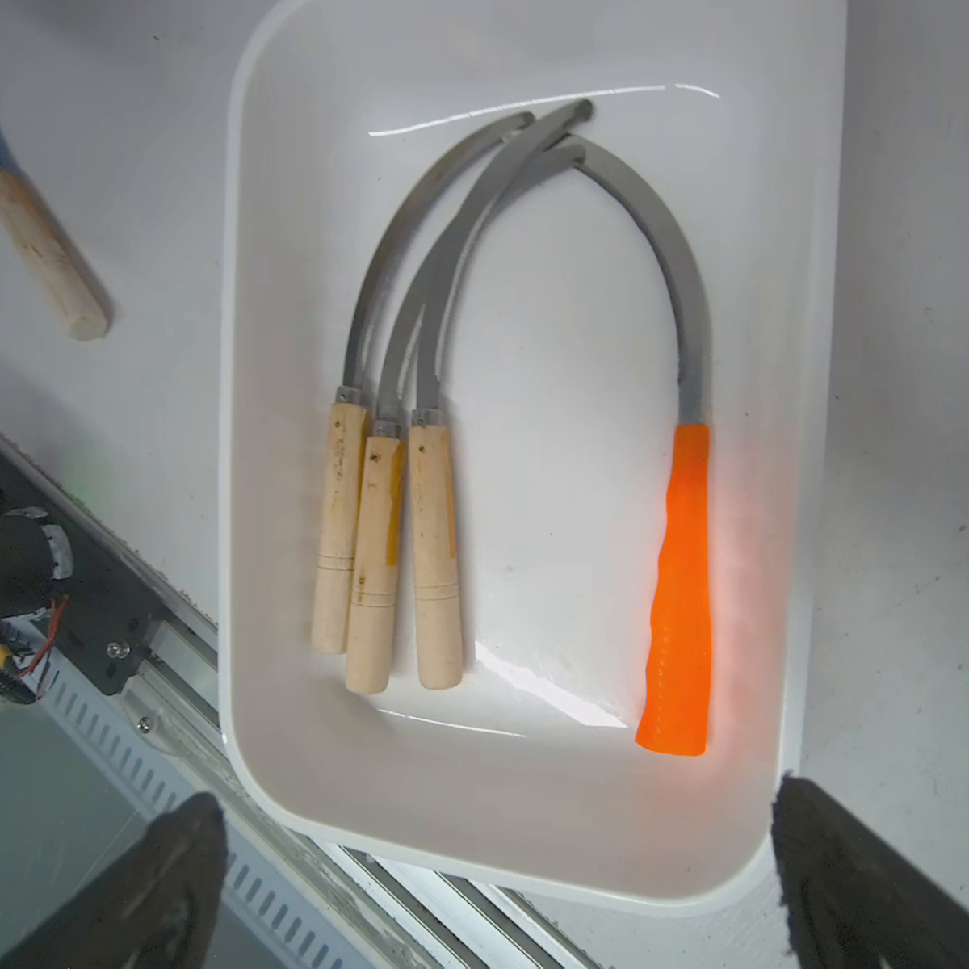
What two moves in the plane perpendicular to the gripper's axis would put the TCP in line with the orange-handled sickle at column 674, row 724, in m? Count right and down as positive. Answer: 0.098, 0.107
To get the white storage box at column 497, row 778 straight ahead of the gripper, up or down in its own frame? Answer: down
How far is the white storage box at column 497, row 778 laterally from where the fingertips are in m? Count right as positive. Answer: 0.020
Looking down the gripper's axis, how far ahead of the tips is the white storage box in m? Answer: 0.121
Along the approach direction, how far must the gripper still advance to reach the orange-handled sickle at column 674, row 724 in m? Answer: 0.117
